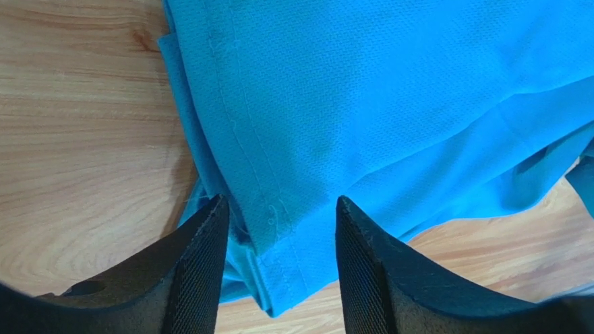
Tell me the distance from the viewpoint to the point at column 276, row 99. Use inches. approx. 5.8 in
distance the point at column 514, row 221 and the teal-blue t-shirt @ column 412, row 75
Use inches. approx. 10.0 in
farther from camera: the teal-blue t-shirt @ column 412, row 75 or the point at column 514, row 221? the point at column 514, row 221
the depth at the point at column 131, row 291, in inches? approx. 2.8 in
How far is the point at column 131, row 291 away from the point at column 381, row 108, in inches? approx. 4.9 in
